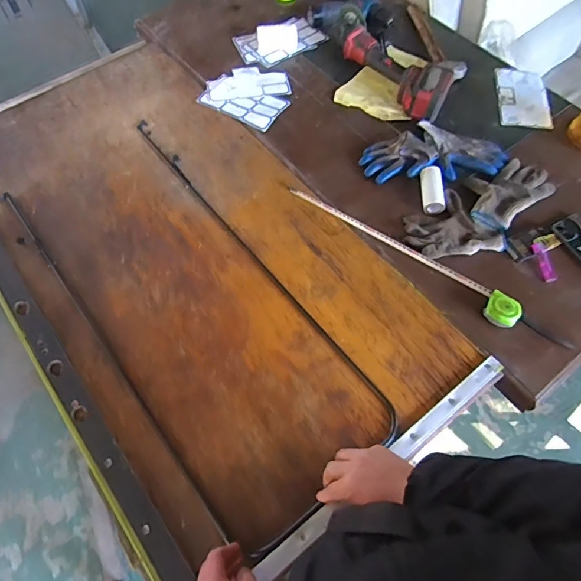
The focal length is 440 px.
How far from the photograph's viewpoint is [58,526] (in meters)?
1.31

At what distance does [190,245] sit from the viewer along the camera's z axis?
882 millimetres

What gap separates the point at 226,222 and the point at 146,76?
20.34 inches

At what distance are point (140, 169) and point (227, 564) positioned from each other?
792mm

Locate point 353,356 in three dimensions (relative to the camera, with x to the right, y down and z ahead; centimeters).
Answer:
(11.2, 11.7, 77.8)

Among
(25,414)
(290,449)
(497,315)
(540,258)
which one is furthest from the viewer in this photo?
(25,414)

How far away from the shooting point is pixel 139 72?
1.12 metres

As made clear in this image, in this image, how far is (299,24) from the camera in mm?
1189

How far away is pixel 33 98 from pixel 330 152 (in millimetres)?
765

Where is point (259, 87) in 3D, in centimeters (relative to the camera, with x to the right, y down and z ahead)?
(-7.8, -50.6, 108.7)

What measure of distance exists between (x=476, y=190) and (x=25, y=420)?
1504 millimetres

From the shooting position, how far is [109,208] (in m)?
0.93

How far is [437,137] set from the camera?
1005 mm

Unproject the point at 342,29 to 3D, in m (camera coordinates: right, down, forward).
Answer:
(0.135, -0.682, 1.153)

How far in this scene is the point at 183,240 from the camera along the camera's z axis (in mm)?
889

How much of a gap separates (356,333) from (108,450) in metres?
0.47

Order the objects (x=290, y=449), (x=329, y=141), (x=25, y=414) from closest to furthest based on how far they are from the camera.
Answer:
(x=290, y=449) → (x=329, y=141) → (x=25, y=414)

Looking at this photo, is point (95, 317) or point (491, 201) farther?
point (491, 201)

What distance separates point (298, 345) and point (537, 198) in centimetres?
57.0

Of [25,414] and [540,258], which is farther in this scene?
[25,414]

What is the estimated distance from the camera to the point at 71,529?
130.3 centimetres

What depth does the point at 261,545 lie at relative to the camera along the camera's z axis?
646mm

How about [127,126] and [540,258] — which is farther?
[127,126]
